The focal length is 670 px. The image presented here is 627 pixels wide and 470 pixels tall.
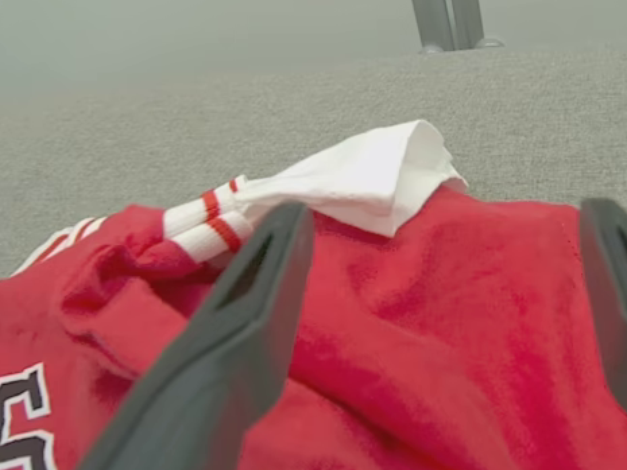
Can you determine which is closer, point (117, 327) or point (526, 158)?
point (117, 327)

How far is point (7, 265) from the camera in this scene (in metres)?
0.355

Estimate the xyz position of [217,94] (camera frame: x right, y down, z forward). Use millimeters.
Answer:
(-64, -96, 465)

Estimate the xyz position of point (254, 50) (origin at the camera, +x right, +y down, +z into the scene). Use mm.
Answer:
(-73, -231, 837)

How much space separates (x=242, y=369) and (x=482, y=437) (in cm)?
8.5

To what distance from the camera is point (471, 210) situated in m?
0.192

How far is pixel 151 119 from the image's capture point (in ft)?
1.496

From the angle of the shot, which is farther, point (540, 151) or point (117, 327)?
point (540, 151)

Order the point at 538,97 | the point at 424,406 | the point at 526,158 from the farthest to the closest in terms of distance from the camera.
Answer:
the point at 538,97, the point at 526,158, the point at 424,406

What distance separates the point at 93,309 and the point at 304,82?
1.001 feet

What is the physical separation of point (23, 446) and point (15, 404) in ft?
0.060

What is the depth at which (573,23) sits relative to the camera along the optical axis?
0.673 m

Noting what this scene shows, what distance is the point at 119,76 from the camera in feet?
3.067

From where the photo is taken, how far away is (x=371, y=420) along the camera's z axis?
0.517 ft

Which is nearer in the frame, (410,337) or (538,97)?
(410,337)

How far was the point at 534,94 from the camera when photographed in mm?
345

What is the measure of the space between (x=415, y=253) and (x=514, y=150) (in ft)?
0.465

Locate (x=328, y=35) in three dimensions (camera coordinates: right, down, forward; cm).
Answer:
(1.8, -23.9, 78.9)

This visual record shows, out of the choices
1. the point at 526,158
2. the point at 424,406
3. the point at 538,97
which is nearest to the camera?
the point at 424,406

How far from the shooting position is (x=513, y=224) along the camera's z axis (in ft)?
0.613

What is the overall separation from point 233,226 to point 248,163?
0.189 metres

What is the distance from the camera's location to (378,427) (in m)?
0.158

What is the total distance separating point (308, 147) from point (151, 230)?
0.192 meters
